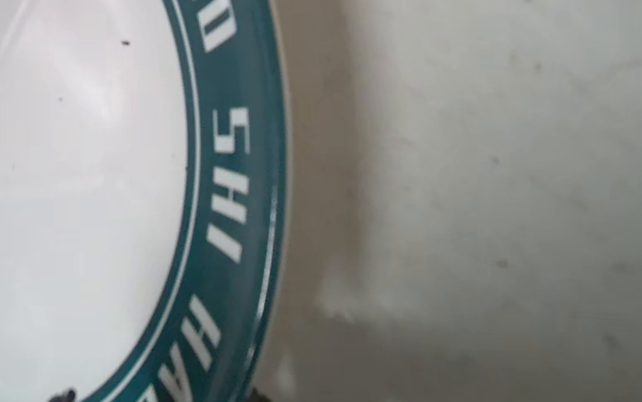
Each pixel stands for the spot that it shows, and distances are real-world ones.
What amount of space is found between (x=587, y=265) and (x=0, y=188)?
4.79 inches

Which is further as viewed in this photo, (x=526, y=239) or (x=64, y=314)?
(x=64, y=314)

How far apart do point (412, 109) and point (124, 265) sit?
66 mm

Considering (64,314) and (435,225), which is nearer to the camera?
(435,225)

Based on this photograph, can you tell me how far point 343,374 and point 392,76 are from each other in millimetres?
49

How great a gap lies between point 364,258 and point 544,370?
2.8 centimetres

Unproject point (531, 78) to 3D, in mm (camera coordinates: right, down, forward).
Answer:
(29, -17, 91)

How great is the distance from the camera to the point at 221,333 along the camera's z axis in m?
0.100

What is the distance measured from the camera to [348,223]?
105 mm

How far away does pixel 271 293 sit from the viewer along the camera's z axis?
94 mm

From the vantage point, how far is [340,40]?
0.329 ft

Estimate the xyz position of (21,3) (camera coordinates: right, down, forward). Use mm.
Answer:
(-72, -44, 118)

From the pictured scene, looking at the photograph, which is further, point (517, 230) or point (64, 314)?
point (64, 314)

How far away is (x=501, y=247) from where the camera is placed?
0.097 m

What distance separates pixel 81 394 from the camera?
0.123 meters

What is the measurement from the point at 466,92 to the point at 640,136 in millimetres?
21

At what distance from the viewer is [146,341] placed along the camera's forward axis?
4.52 inches

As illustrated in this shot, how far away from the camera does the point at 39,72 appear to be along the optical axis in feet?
0.391

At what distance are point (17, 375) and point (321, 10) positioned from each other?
11.0cm

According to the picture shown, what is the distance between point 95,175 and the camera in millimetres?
119

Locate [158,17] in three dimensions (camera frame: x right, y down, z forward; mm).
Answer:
(-32, -34, 105)
